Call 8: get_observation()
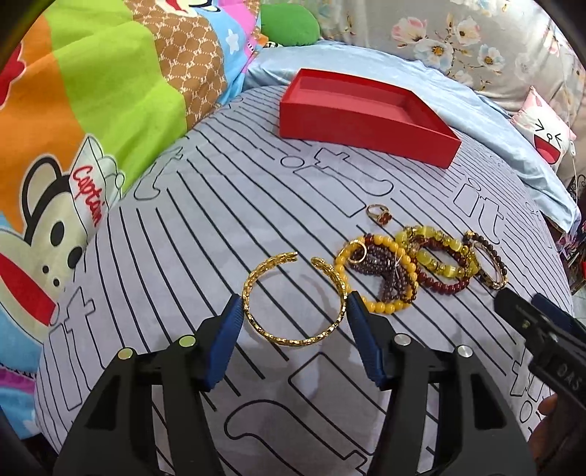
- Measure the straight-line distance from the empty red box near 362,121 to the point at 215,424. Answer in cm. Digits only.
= 31
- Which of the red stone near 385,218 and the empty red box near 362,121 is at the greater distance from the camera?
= empty red box
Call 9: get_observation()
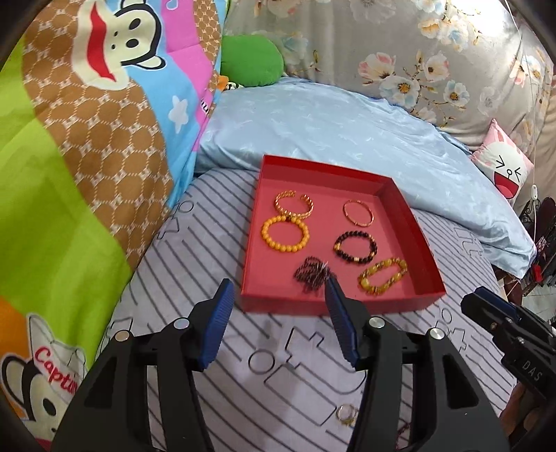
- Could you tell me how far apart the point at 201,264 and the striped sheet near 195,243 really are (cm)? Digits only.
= 3
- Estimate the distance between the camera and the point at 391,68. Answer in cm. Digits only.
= 72
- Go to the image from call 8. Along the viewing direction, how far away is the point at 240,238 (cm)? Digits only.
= 17
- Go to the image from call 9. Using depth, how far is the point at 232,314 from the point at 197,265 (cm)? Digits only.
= 7
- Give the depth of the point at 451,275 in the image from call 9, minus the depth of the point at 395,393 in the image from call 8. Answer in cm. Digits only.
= 22
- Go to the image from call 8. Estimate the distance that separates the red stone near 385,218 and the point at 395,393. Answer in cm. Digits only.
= 16
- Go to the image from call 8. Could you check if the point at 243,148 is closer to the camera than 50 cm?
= yes
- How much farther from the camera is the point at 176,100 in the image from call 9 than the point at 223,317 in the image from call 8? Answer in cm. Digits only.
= 18
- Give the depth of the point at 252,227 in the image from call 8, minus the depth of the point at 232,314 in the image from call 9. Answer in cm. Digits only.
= -3
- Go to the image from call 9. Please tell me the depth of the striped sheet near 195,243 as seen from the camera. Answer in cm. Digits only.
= 26
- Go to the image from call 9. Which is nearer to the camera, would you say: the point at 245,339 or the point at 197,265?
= point at 245,339
